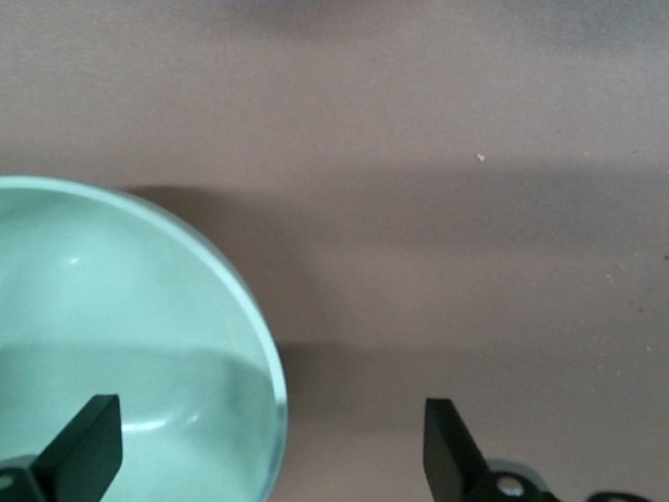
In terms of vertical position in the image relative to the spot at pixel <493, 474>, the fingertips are further up.
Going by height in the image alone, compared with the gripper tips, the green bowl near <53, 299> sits higher.
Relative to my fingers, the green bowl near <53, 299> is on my left.
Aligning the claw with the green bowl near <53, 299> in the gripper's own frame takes 8.0 centimetres to the left and 3.0 centimetres up.
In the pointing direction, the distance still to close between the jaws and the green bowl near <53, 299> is 2.3 centimetres.
